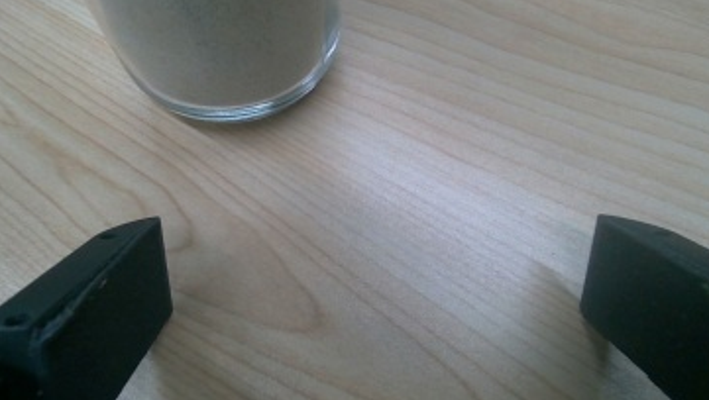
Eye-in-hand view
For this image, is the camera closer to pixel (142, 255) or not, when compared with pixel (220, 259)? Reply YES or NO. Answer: YES
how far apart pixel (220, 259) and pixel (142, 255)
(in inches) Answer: 1.7 in
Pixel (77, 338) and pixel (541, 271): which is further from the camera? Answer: pixel (541, 271)
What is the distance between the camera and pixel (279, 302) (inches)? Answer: 4.6 in
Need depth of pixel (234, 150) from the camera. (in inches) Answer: 5.4 in
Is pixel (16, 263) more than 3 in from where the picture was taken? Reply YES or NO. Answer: YES
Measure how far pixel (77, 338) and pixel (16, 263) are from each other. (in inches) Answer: 3.3 in
